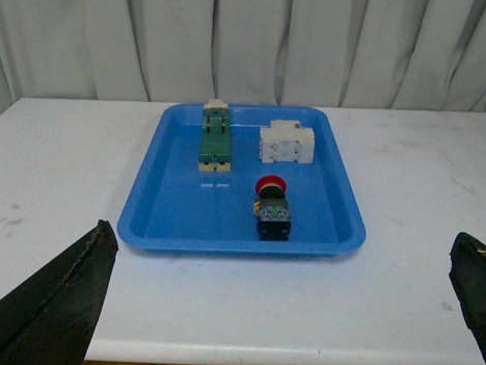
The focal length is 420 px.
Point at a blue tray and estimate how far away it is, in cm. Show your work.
Location: (181, 208)
Edges: (137, 176), (349, 182)
Apparent size = √((349 − 137)² + (182 − 176)²) = 212 px
Physical size ≈ 25.9 cm
Depth = focal length × physical size ÷ apparent size = 420 × 25.9 ÷ 212 = 51.3 cm
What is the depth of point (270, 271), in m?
0.428
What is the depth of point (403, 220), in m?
0.498
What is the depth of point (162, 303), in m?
0.393
